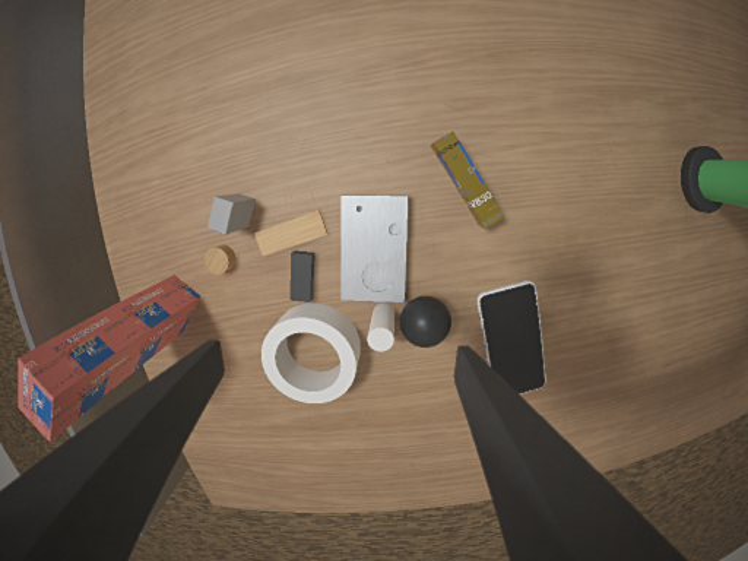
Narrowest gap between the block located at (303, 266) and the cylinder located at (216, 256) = 7 cm
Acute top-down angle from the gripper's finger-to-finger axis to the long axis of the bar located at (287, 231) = 19 deg
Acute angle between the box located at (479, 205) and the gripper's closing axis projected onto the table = 56 deg
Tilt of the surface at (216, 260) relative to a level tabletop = 0 deg
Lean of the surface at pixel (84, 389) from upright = 0 deg
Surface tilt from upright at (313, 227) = 90 deg
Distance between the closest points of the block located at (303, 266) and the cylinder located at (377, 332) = 7 cm
